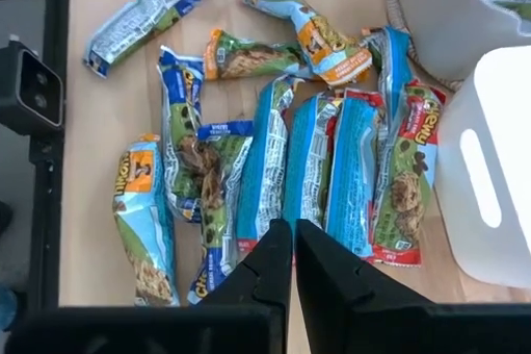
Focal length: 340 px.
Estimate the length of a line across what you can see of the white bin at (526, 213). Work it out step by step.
Actual span ≈ 13.4 cm
Edges: (518, 47), (518, 286)
Apparent span = 286 - 47 = 239 px
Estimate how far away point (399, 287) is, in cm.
6.4
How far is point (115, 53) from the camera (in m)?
0.26
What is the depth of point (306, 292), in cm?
8.9
